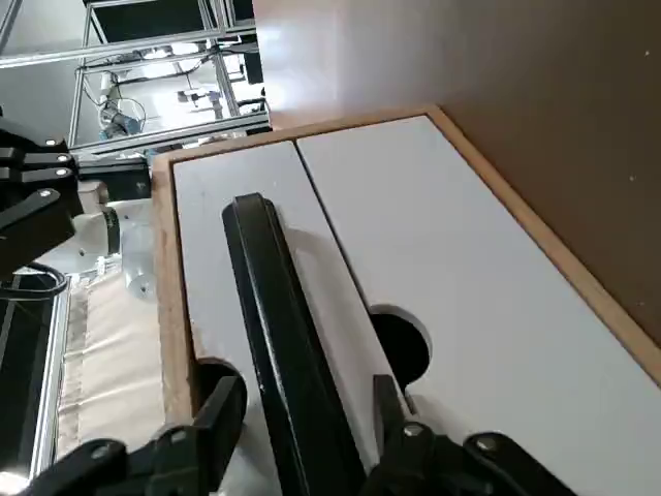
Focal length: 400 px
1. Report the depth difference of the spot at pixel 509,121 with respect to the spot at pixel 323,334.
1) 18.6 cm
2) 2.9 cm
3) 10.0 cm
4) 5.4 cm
4
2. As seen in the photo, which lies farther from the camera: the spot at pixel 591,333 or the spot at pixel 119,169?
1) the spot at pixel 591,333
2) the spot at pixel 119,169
2
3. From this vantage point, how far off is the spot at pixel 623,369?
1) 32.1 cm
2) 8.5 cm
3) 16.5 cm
3
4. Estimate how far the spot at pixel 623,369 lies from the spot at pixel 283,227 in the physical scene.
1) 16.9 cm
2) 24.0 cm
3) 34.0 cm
1
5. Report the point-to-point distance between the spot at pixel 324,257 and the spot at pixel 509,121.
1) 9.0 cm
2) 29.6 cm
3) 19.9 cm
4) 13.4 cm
4
